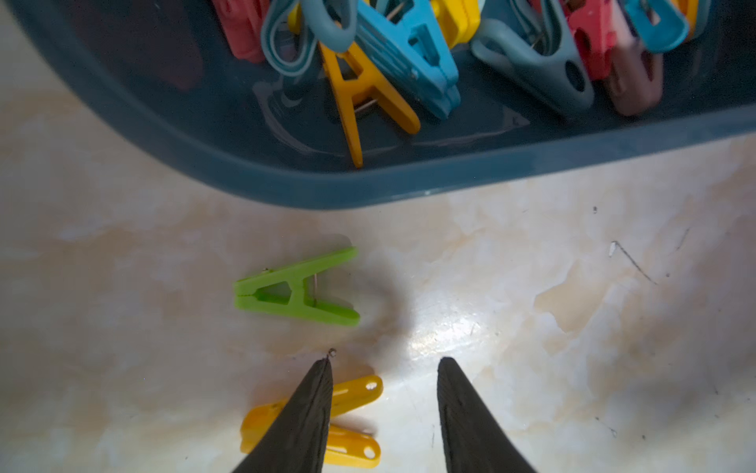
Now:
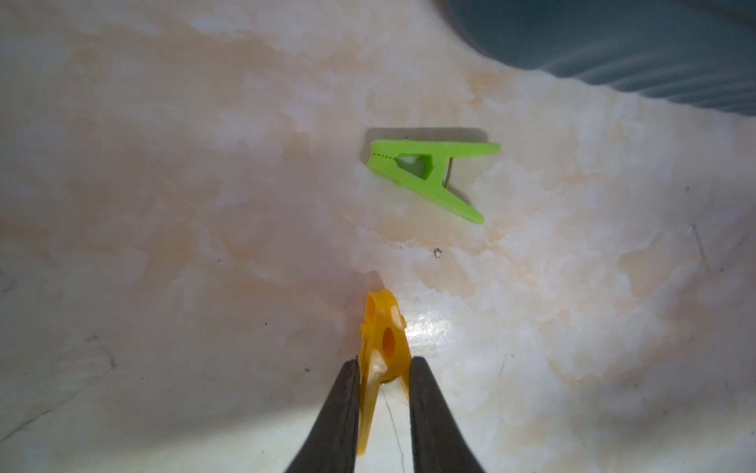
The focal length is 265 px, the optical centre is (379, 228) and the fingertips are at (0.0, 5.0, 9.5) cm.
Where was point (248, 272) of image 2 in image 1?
[159, 419]
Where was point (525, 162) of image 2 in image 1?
[398, 245]
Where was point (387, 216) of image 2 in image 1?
[273, 336]
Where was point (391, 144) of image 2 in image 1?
[249, 282]
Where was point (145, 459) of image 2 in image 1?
out of view
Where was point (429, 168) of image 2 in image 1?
[290, 292]
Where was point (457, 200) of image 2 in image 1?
[322, 311]
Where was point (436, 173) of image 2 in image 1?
[295, 295]
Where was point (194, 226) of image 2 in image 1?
[102, 395]
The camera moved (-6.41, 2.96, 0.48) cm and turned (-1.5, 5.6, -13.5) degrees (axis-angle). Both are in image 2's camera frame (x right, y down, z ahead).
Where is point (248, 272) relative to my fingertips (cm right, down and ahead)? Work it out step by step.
Match in image 1: (159, 419)
Lens distortion: small
Without the rotation = (159, 419) rotated by (1.5, -5.6, 13.5) degrees = (73, 363)
Disparity in x = 73 − 248 = -175 px
Pixels from centre = 73 − 379 = -306 px
Depth = (focal length × move right − pixels from centre × move ahead) / disparity = (265 × (-6.41) − (-306) × 0.48) / (-175) = (-1698.65 − (-146.88)) / (-175) = -1551.77 / (-175) = 8.9 cm
Right of the camera = (x − centre x) × depth / focal length = (248 − 379) × 8.9 / 265 = -4.4 cm
Down from the camera = (y − centre y) × depth / focal length = (272 − 228) × 8.9 / 265 = 1.5 cm
Offset = (right, down, depth) − fingertips = (-4.4, 1.5, 8.9) − (0.0, 5.0, 9.5) = (-4.4, -3.5, -0.6) cm
Would closing now pinch that exact spot? no
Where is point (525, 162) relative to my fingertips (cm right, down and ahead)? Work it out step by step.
Match in image 1: (398, 245)
Lens distortion: small
Without the rotation = (398, 245) rotated by (1.5, -5.6, 13.5) degrees = (369, 239)
Disparity in x = 369 − 525 = -156 px
Pixels from centre = 369 − 379 = -10 px
Depth = (focal length × move right − pixels from centre × move ahead) / disparity = (265 × (-6.41) − (-10) × 0.48) / (-156) = (-1698.65 − (-4.8)) / (-156) = -1693.85 / (-156) = 10.9 cm
Right of the camera = (x − centre x) × depth / focal length = (525 − 379) × 10.9 / 265 = 6.0 cm
Down from the camera = (y − centre y) × depth / focal length = (162 − 228) × 10.9 / 265 = -2.7 cm
Offset = (right, down, depth) − fingertips = (6.0, -2.7, 10.9) − (0.0, 5.0, 9.5) = (6.0, -7.7, 1.4) cm
Would closing now pinch that exact spot? no
